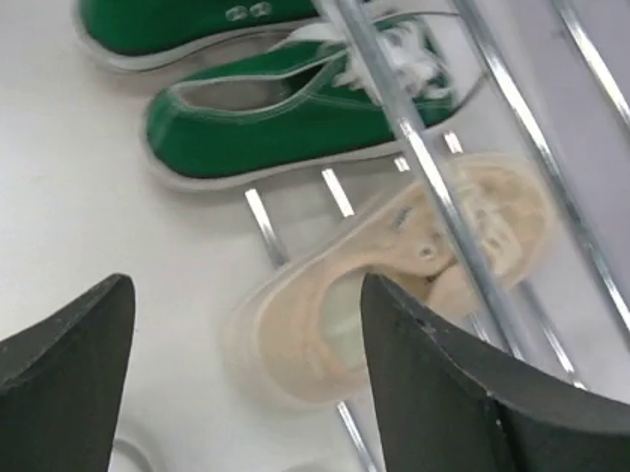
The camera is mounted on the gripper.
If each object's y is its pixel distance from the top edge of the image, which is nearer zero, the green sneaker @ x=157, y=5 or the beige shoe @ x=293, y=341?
the green sneaker
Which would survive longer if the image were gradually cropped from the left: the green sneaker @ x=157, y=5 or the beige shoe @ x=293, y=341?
the beige shoe
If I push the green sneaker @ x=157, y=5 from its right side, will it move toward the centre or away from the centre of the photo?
away from the centre
